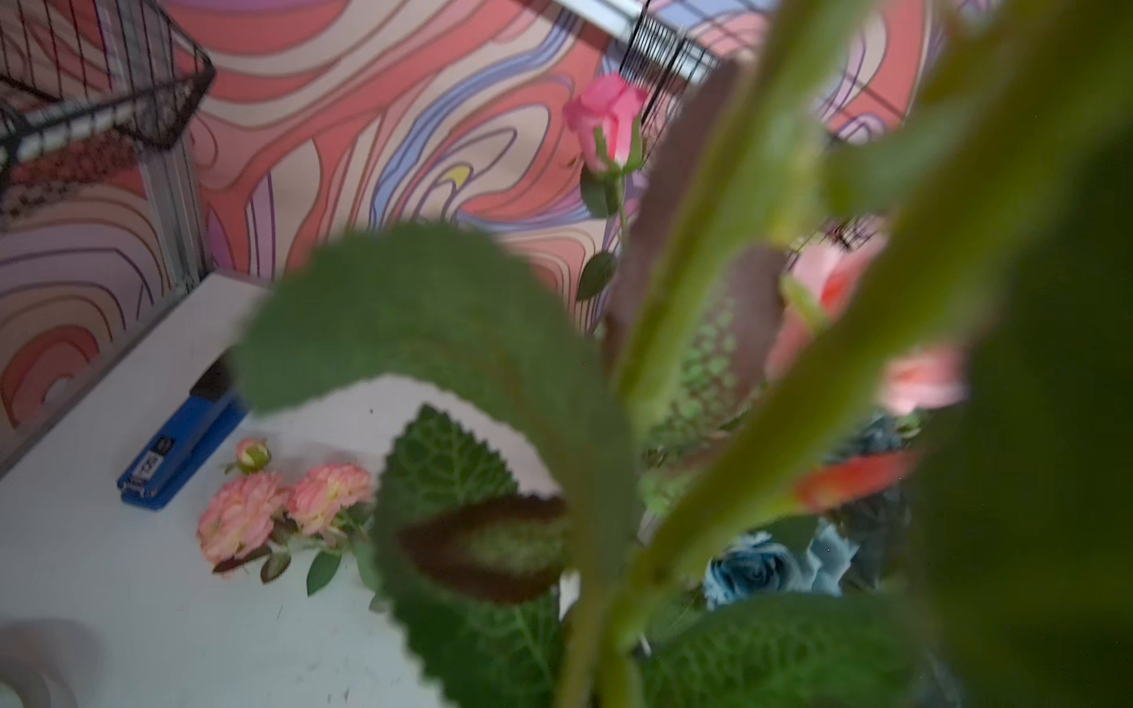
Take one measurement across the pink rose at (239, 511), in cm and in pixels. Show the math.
Physical size ≈ 5.6 cm
Edge pixels: (224, 486), (259, 546)
Apparent size = sqrt((259 - 224)^2 + (546 - 486)^2) = 69 px
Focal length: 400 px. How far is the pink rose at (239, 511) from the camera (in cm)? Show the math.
Distance from the camera = focal length * physical size / apparent size = 400 * 5.6 / 69 = 32.5 cm
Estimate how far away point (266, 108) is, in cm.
44.8
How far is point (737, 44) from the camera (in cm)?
43.8
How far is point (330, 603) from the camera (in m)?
0.359
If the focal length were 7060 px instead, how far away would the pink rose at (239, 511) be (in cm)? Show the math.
Distance from the camera = focal length * physical size / apparent size = 7060 * 5.6 / 69 = 573.0 cm
